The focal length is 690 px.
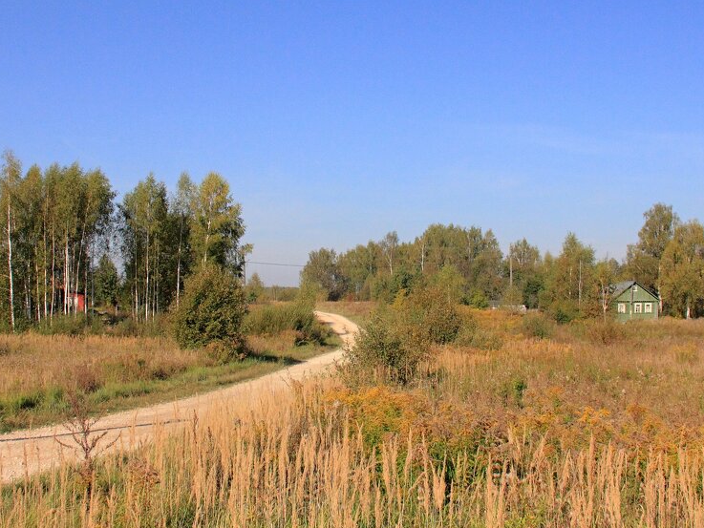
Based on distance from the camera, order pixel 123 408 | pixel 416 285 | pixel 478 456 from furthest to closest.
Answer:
pixel 416 285
pixel 123 408
pixel 478 456

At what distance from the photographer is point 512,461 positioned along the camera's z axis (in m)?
7.12

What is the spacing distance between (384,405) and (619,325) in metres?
31.8

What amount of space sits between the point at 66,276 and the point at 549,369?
34.4 metres

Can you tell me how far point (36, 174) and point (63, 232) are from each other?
417 centimetres

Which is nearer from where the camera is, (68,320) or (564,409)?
(564,409)

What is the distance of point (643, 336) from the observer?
39.3 metres

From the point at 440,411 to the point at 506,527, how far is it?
132 inches

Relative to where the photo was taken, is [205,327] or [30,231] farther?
[30,231]

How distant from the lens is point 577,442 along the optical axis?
785cm

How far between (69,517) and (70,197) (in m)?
43.1

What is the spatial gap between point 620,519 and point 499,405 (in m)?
6.01

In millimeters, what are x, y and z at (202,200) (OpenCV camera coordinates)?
(-10890, -4583, 49781)

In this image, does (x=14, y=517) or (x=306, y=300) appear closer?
(x=14, y=517)

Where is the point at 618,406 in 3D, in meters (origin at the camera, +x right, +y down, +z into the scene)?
(4.90, 2.61, 12.89)

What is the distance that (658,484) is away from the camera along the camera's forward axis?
572 centimetres

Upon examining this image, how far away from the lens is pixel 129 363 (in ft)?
64.9

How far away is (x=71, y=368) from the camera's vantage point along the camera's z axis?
17852 millimetres

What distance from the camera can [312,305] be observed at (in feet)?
168

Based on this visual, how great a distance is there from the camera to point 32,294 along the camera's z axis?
152 feet

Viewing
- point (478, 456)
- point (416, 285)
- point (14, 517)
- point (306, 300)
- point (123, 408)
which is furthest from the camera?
point (306, 300)

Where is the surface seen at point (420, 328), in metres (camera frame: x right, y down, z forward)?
(2.14, 2.02, 21.69)

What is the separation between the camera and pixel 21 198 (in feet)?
141
